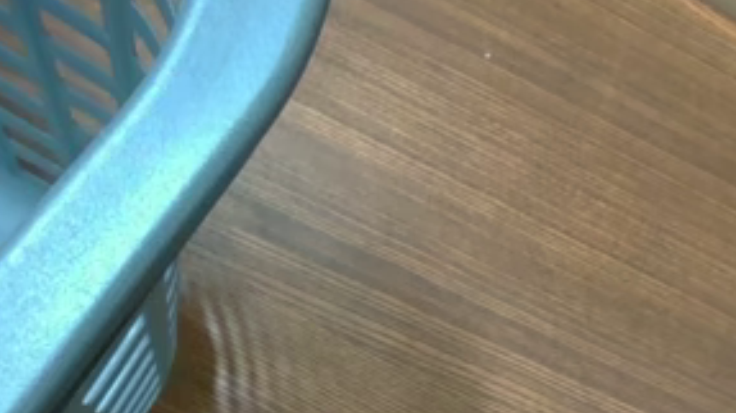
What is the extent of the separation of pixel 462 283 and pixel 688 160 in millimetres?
148

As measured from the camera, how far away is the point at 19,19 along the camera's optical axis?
0.846ft

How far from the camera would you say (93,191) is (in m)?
0.111

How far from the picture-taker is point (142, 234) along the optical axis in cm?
10.9

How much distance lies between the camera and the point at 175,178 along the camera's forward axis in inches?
4.42

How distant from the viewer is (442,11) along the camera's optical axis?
1.503 ft

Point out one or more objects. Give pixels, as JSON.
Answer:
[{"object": "grey basket", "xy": [37, 175]}]

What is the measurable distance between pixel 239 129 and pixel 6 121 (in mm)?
248

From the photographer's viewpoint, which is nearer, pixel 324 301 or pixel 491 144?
pixel 324 301

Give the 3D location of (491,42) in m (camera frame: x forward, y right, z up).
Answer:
(0.454, 0.068, 0.089)

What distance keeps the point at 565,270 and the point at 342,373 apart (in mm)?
121

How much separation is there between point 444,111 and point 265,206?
0.340 feet

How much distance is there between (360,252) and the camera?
404mm

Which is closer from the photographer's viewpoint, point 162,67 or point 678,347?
point 162,67

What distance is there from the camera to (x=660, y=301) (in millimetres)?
406

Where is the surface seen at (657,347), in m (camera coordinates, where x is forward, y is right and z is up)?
(0.397, 0.145, -0.070)

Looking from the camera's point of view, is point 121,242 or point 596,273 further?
point 596,273

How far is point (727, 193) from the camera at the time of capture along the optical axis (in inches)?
17.00
